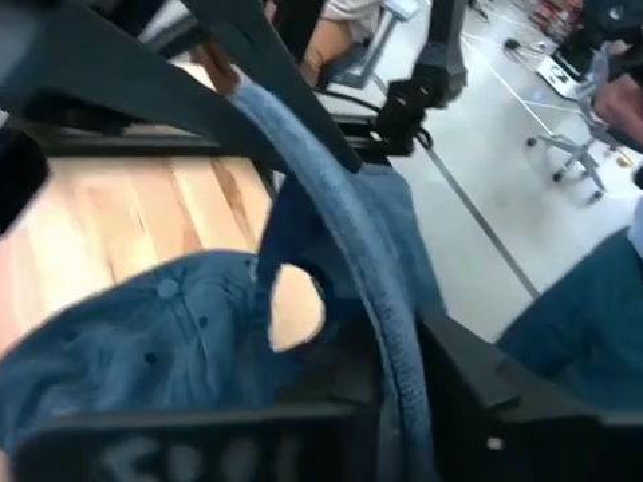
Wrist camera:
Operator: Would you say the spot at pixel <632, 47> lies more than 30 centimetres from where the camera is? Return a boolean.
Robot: True
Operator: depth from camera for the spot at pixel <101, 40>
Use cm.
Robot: Approximately 10.4 centimetres.
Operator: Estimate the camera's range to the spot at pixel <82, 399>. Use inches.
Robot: The depth is 11.8 inches.
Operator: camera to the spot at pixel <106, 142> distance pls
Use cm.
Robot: That's 45.3 centimetres.
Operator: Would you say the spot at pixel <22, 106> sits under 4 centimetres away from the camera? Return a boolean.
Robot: False
